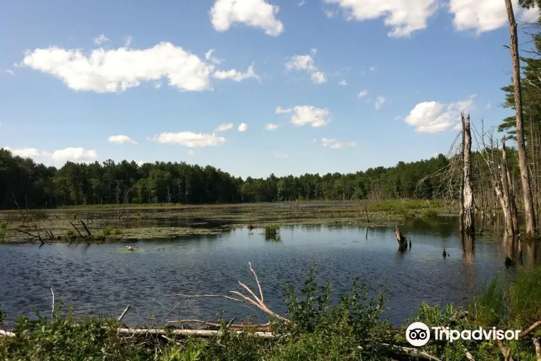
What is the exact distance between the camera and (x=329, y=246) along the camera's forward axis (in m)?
22.8

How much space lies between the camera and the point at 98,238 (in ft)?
88.7

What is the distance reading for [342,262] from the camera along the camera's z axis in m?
17.4

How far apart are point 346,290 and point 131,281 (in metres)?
8.07

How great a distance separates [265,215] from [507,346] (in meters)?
48.6

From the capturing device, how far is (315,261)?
1789cm

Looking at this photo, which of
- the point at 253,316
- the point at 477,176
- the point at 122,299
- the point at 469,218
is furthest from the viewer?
the point at 477,176

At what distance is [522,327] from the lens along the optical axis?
21.1ft

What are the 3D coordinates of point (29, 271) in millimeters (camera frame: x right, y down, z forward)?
(-10625, 3983, 16891)

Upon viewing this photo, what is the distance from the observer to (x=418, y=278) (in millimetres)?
13680

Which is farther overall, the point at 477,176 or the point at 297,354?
the point at 477,176

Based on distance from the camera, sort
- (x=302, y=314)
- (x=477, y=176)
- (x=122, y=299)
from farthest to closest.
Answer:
(x=477, y=176) > (x=122, y=299) > (x=302, y=314)

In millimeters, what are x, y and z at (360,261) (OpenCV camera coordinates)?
(4138, 3698, 17547)

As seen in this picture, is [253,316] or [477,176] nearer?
[253,316]

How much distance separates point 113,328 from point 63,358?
960 millimetres

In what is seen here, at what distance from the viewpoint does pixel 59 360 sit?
473 centimetres

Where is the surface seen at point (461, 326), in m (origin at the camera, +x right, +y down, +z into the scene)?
(2.84, 2.16, 5.69)

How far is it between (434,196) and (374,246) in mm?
5364

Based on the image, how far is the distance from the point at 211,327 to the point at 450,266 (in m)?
12.1

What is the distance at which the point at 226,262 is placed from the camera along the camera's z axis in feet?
59.3

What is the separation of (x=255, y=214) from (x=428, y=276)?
145 feet

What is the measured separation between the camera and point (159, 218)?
4894cm

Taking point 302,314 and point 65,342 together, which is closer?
point 65,342
